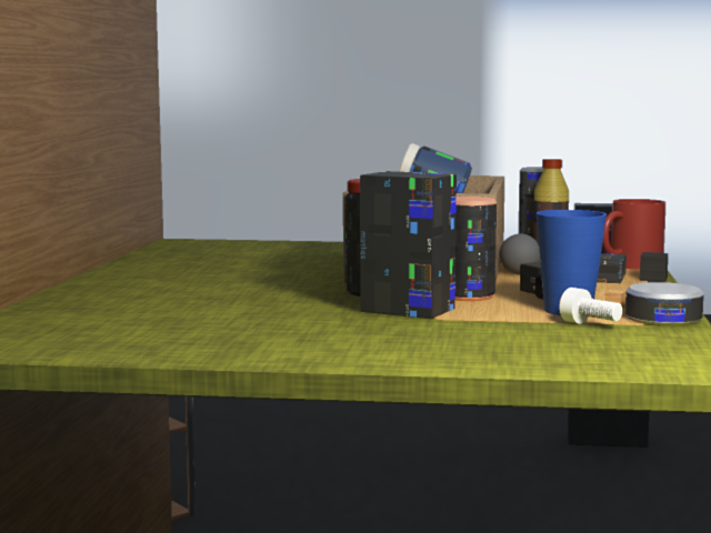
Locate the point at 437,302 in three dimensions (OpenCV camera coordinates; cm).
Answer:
(9.2, 4.1, 129.4)

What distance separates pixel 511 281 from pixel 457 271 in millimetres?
166

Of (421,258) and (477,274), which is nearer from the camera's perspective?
(421,258)

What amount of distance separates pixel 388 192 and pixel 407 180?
2.8 centimetres

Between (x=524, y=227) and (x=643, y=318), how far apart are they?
0.521 meters

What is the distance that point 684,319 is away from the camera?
48.80 inches

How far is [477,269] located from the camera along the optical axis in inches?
54.27

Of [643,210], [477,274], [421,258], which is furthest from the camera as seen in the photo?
[643,210]

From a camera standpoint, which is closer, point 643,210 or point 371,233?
point 371,233

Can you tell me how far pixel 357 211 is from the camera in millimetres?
1406

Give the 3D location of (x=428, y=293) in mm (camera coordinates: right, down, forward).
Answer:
(81, 30, 1281)

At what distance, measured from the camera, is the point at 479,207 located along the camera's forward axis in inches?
53.81

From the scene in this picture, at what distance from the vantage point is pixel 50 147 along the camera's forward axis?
149.2 cm

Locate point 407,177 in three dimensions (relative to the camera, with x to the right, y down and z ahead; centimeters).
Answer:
(5.8, -9.9, 127.4)

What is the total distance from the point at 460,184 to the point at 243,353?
2.010 ft

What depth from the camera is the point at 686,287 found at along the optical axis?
1.283 metres

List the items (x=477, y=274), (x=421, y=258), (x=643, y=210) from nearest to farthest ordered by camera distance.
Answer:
(x=421, y=258)
(x=477, y=274)
(x=643, y=210)

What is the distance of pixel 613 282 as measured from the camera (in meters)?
1.508

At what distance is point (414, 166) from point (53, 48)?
0.520 m

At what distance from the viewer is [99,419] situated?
1.686m

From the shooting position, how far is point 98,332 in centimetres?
123.0

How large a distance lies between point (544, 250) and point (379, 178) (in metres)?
0.205

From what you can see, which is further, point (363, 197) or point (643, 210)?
point (643, 210)
